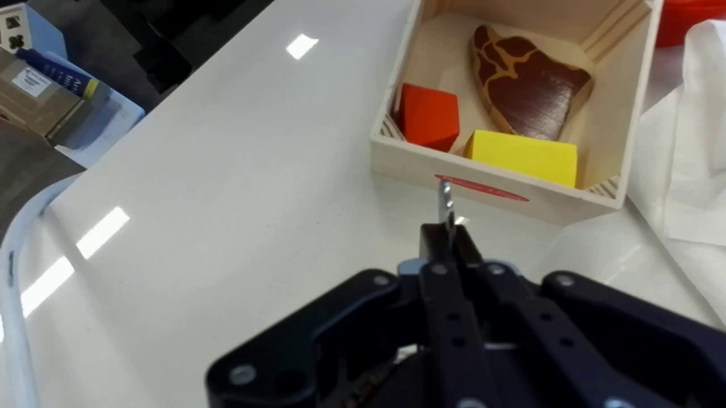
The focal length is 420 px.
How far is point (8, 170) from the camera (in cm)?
116.7
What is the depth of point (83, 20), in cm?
125.0
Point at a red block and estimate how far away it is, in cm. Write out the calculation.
Position in the image: (429, 105)
Opposite edges: (399, 111), (458, 125)
Apparent span = √((458 - 399)² + (125 - 111)²) = 61 px
Actual span ≈ 3.5 cm
Depth = focal length · actual span / apparent span = 420 · 3.5 / 61 = 24.1 cm
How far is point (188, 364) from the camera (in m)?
0.256
